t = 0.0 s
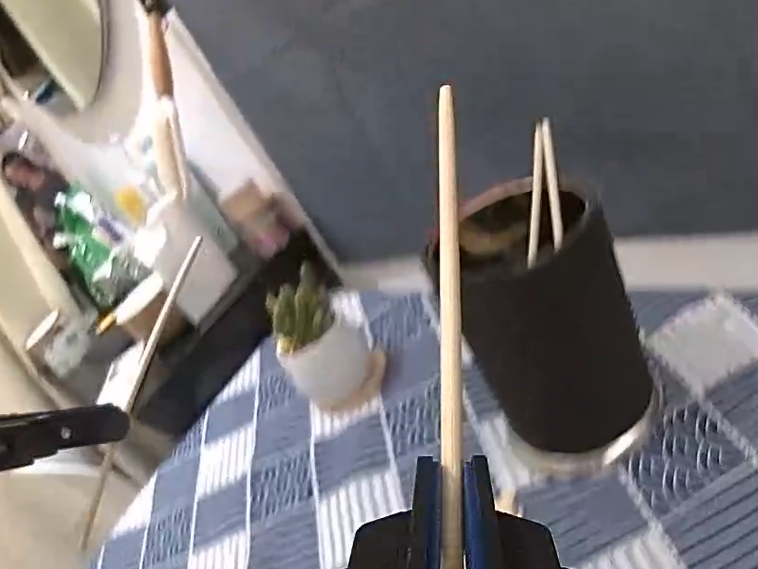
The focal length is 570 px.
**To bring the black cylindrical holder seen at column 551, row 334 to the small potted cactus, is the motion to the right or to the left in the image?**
left

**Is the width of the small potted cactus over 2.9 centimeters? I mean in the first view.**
Yep

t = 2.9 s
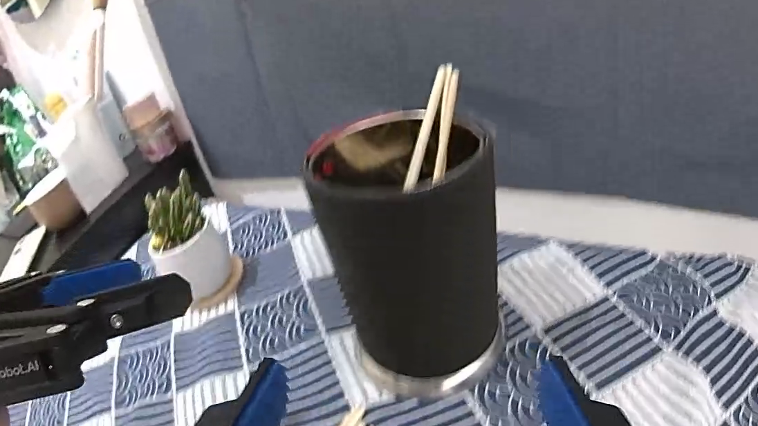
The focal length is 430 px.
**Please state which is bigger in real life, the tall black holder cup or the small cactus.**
tall black holder cup

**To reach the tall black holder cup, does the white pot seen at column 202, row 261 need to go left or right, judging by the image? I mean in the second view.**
right

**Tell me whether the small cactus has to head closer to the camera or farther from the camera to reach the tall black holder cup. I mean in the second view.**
closer

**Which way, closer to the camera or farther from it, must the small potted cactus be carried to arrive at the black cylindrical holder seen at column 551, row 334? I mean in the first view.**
closer

